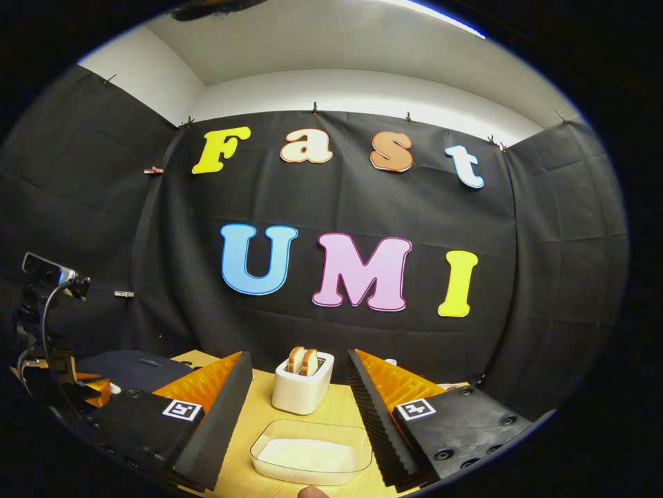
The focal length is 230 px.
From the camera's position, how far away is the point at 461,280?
82.8cm

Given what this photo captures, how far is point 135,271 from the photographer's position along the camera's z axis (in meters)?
0.68

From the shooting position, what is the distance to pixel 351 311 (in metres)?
0.81

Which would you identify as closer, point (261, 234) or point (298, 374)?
point (298, 374)

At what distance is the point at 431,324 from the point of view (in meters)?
0.79

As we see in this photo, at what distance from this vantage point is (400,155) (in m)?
0.96

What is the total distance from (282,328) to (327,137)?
3.269 ft

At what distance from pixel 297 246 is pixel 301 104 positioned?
1.00 m

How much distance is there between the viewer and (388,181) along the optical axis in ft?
3.03

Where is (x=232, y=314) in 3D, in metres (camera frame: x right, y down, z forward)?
(-0.393, 0.301, 0.795)

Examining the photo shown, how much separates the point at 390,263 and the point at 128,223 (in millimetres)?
1125

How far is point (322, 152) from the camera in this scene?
95.1 centimetres

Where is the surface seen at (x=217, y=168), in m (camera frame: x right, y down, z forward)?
(-0.520, -0.439, 0.883)

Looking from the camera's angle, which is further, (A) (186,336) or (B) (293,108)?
(B) (293,108)

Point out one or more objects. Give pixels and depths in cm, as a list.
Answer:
- toaster (302, 387): 45.1 cm

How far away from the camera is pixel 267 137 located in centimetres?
96.0

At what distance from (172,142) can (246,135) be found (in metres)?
0.45

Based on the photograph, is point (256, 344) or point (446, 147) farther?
point (446, 147)
